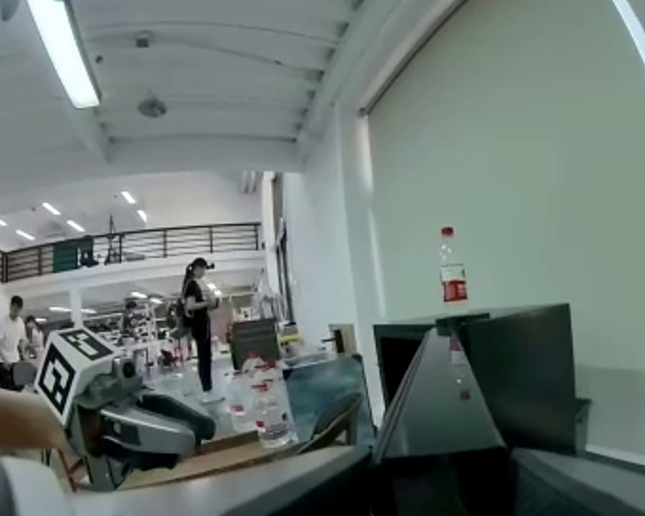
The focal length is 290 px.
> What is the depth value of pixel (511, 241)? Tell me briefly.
0.93 m from the camera.
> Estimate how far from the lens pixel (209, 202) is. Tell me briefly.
Around 7.47 m.
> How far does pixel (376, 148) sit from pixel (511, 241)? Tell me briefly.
Straight line: 1.32 m.
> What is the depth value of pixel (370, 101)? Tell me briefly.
Close to 2.07 m.
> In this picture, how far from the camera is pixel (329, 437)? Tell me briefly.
Close to 1.10 m.
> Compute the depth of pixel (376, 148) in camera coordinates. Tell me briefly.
It's roughly 2.00 m from the lens.
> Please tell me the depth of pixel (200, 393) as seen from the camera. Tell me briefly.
About 3.52 m from the camera.
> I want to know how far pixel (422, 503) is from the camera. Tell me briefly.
Close to 0.08 m.
